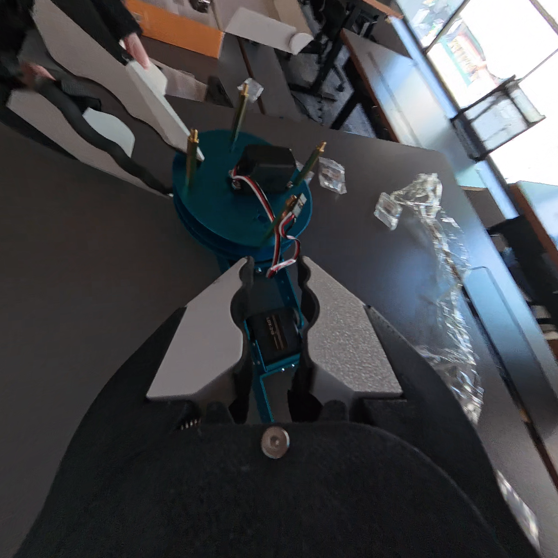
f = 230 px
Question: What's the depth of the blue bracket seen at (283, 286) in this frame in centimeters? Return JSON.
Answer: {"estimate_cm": 23.3}

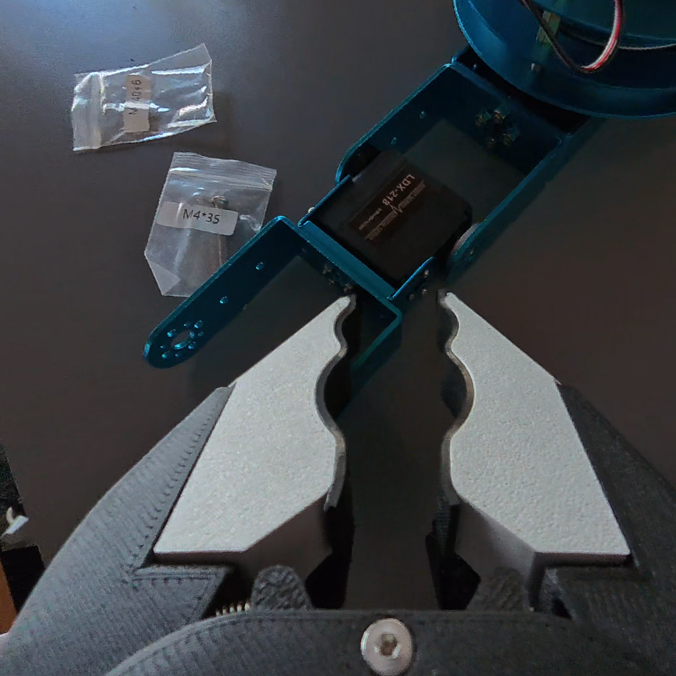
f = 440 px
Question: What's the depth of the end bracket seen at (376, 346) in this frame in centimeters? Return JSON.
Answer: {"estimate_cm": 13.8}

